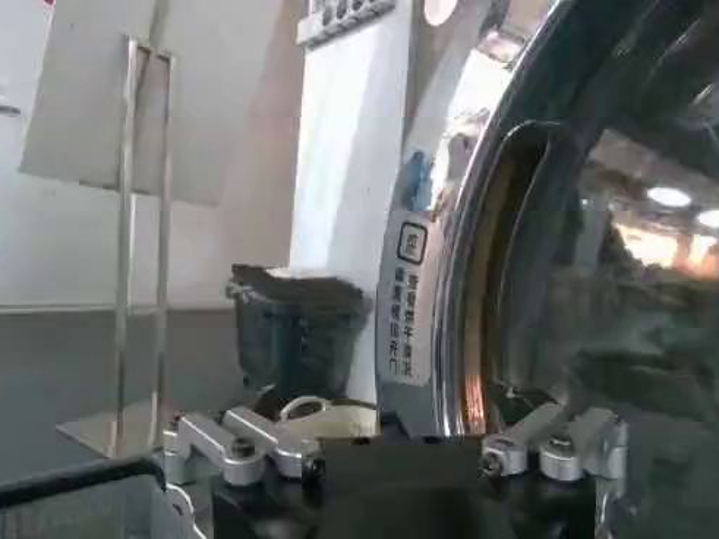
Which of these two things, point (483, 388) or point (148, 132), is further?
point (148, 132)

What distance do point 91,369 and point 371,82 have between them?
1526 mm

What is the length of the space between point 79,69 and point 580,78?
1246 mm

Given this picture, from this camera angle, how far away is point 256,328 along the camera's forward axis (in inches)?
62.87

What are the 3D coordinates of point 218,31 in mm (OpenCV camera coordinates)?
(-381, -644, 1325)

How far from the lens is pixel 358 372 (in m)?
1.67

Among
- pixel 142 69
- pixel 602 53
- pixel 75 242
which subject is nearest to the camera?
pixel 602 53

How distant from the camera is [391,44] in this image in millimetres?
1547

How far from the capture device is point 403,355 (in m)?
0.28

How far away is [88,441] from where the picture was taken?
126.9cm

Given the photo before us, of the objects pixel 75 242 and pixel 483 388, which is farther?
pixel 75 242

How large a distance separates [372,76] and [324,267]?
69.3cm

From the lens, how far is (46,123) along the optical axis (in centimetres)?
113.3

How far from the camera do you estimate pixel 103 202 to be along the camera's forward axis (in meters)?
3.00

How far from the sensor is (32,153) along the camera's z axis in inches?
44.73

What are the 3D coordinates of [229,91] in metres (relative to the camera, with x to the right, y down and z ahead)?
(-0.372, -0.507, 1.396)

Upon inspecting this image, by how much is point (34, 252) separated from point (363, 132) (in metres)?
2.22

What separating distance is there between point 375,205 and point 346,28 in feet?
2.22

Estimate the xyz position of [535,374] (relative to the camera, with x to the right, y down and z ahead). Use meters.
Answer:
(0.100, 0.059, 0.273)

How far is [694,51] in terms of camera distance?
217 mm

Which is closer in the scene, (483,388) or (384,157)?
(483,388)

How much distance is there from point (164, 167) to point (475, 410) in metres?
1.28

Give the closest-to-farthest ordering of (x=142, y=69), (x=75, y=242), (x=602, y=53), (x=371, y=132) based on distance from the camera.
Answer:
1. (x=602, y=53)
2. (x=142, y=69)
3. (x=371, y=132)
4. (x=75, y=242)
